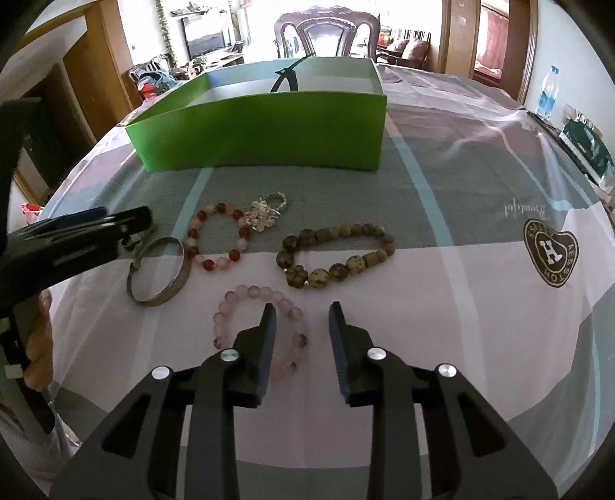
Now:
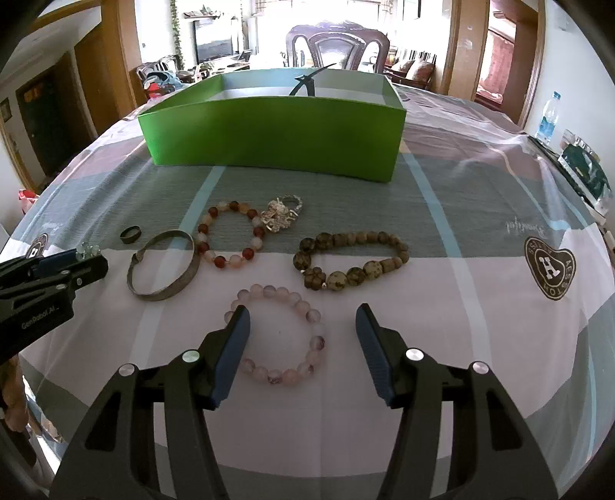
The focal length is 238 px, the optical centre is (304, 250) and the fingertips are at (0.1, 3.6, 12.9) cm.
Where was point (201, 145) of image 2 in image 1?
[189, 149]
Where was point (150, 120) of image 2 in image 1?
[137, 130]
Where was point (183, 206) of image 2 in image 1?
[175, 212]
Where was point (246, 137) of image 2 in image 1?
[230, 138]
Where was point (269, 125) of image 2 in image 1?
[249, 124]
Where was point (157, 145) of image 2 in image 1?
[147, 153]
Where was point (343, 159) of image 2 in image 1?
[327, 151]
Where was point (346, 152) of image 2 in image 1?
[329, 144]
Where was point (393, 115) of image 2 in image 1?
[375, 103]
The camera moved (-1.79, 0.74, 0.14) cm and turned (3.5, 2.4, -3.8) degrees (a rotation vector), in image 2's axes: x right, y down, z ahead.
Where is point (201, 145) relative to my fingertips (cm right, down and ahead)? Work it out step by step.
In image 1: (189, 149)
Lens distortion: too large to triangulate
Depth by eye ≈ 21.0 cm
Right of the camera ≈ -10.5 cm
Down from the camera ≈ -10.7 cm
Offset = (right, down, depth) - fingertips = (-10.5, -10.7, 21.0) - (0.1, 3.6, 12.9) = (-10.6, -14.3, 8.1) cm
Would closing now pinch that exact spot? no
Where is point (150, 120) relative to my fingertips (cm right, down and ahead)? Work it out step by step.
In image 1: (137, 130)
Lens distortion: too large to triangulate
Depth by eye ≈ 18.8 cm
Right of the camera ≈ -16.7 cm
Down from the camera ≈ -14.1 cm
Offset = (right, down, depth) - fingertips = (-16.7, -14.1, 18.8) - (0.1, 3.6, 12.9) = (-16.8, -17.7, 5.9) cm
Would closing now pinch that exact spot? no
